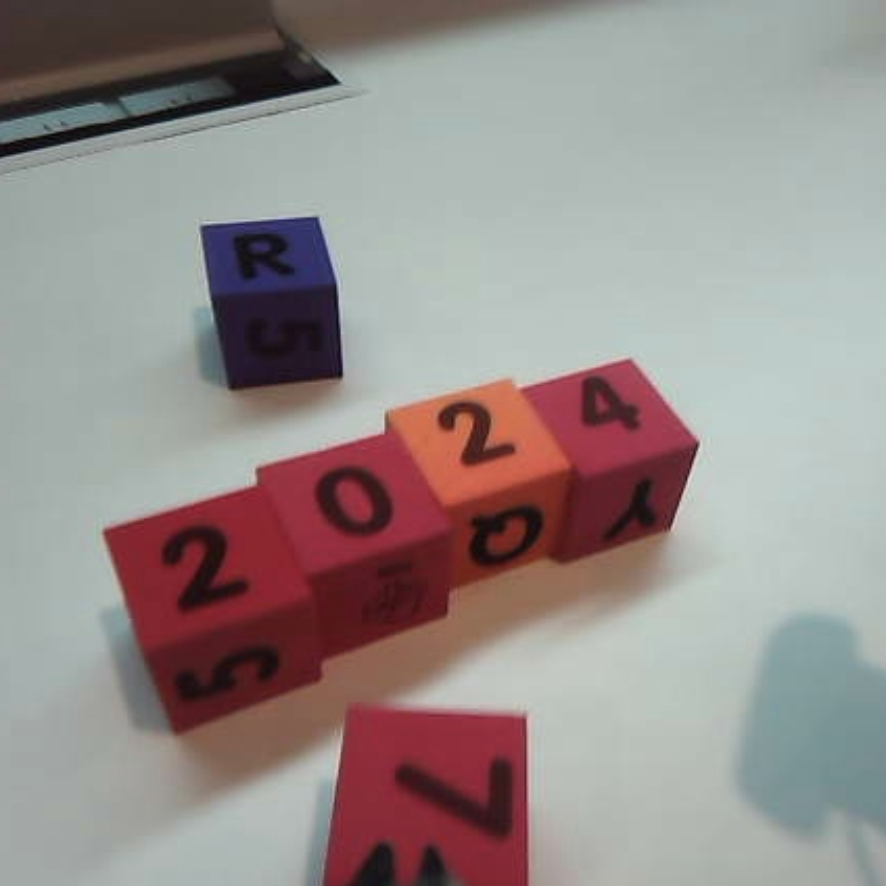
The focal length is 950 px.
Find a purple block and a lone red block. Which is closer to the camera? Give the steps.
Purple block: pixel (272, 299), depth ≈ 38.5 cm
Lone red block: pixel (431, 818), depth ≈ 24.3 cm
Comparison: 24.3 < 38.5
Answer: lone red block
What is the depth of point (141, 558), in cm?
29.0
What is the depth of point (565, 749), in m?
0.31
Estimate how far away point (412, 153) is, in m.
0.55
